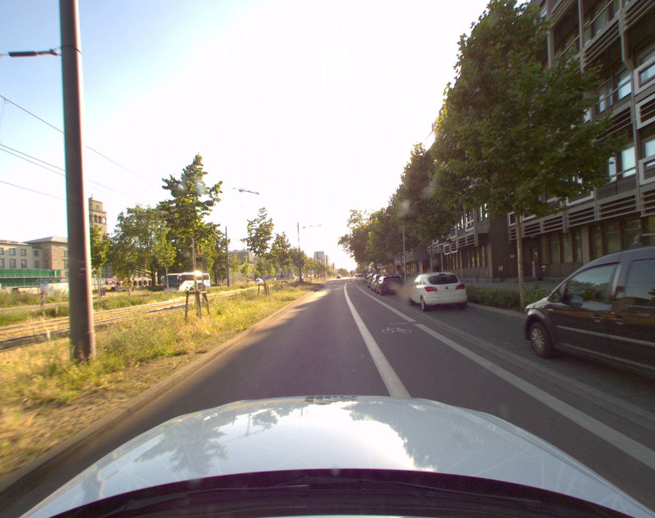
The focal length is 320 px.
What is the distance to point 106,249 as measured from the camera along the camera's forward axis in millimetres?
22960

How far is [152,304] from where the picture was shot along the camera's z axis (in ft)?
77.7

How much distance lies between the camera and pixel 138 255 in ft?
247

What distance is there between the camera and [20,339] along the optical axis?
9.70 m

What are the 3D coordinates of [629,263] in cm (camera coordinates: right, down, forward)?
(362, 6, 387)

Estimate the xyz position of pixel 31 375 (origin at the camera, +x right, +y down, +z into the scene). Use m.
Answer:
(-4.56, 1.77, 4.88)

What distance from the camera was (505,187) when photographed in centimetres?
1049

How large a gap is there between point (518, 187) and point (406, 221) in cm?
1224

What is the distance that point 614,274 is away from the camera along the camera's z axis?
419 cm

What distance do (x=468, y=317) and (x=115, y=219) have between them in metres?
86.9

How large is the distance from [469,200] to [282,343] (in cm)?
795

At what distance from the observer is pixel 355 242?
74816mm

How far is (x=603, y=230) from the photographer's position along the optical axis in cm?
1824

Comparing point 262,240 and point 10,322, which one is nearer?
point 10,322

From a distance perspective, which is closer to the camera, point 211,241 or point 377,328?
point 377,328

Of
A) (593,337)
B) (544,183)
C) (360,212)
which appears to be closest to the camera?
(593,337)

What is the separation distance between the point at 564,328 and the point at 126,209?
89.7m

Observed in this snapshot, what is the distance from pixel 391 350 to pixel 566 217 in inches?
744

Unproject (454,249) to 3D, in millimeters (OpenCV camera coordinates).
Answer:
(13237, -980, 33870)

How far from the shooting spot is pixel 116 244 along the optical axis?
76755mm

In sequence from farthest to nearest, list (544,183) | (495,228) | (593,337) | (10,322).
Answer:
(495,228)
(10,322)
(544,183)
(593,337)

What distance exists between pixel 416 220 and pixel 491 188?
10045 mm

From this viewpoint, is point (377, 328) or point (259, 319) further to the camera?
point (259, 319)
